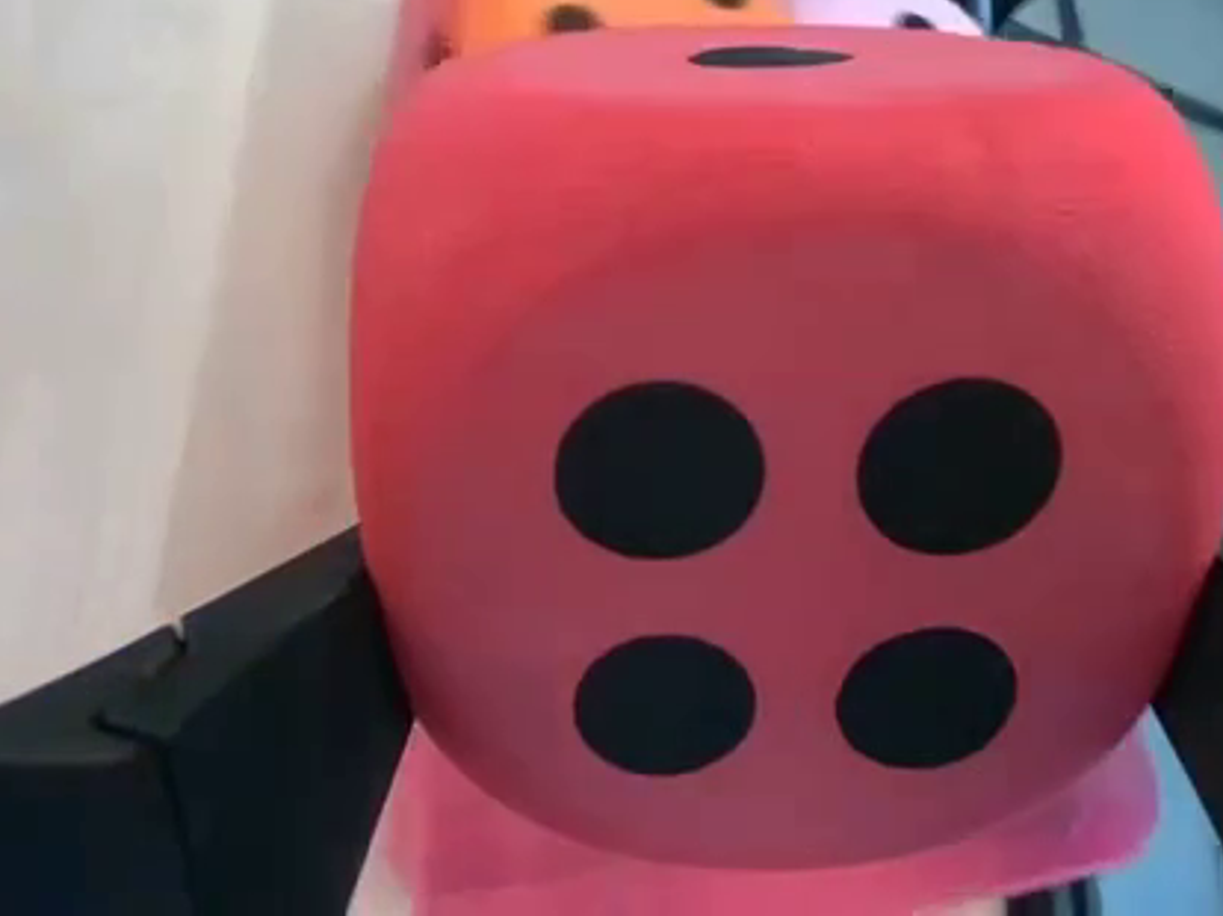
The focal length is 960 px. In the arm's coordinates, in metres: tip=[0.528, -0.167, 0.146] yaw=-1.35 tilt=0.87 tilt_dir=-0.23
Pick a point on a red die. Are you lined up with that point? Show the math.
Red die: pixel (796, 311)
Going straight down, the gripper lands at: (784, 546)
Error right in the picture ~ -0.023 m
Error up in the picture ~ 0.008 m
Picture right, in the arm's axes = (cos(yaw), sin(yaw)) = (cos(-1.35), sin(-1.35)) = (0.219, -0.976)
Picture up, in the arm's axes = (-sin(yaw), cos(yaw)) = (0.976, 0.219)
Move = error right * picture right + error up * picture up = -0.023 * (0.219, -0.976) + 0.008 * (0.976, 0.219) = (0.003, 0.024) m
Goal = tip + move = (0.528, -0.167) + (0.003, 0.024) = (0.531, -0.143) m
Length of the move = sqrt(0.003**2 + 0.024**2) = 0.024 m
Lined up (within 0.02 m)? 0.024 >= 0.02, so no
